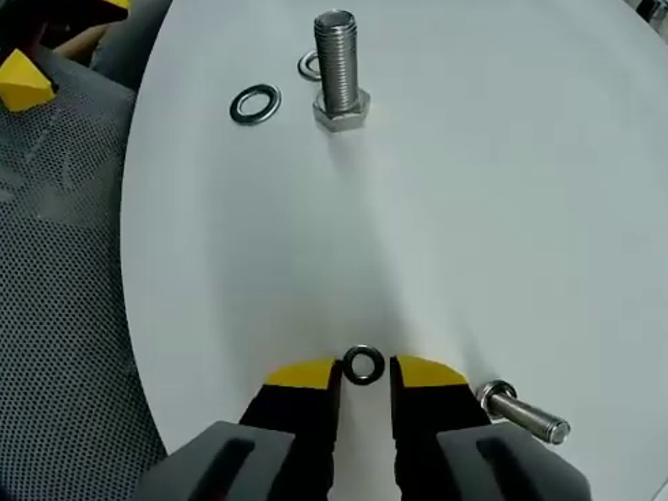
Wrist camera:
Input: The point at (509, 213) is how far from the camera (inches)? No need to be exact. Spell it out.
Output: five inches
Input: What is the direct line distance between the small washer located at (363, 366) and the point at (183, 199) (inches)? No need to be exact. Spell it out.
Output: five inches
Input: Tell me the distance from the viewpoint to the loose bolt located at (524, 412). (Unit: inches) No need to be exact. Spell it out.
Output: three inches
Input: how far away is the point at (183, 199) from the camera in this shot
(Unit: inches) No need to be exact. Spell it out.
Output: six inches
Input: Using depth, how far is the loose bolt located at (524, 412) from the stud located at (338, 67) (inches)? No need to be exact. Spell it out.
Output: seven inches
